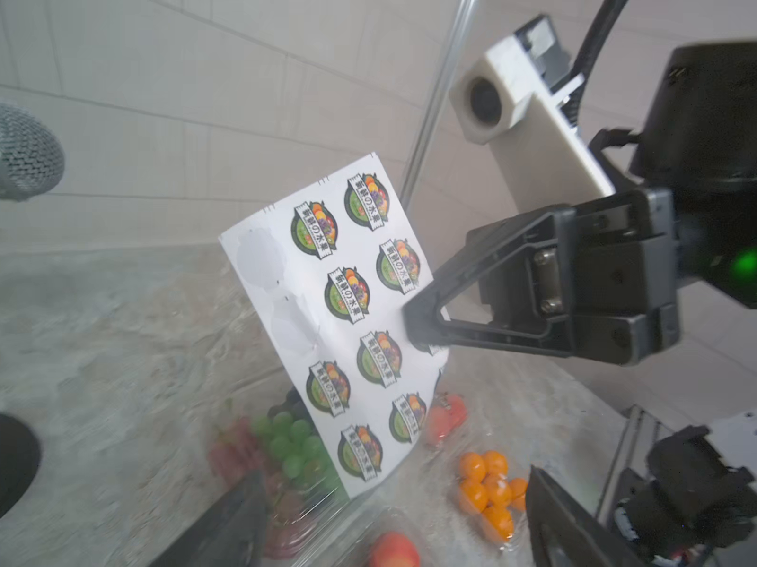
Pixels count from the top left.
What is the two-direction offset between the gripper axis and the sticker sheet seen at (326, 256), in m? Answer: 0.032 to the left, 0.039 up
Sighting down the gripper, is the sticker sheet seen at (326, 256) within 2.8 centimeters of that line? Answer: No
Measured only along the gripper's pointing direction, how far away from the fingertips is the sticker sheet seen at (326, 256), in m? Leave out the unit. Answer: 0.072
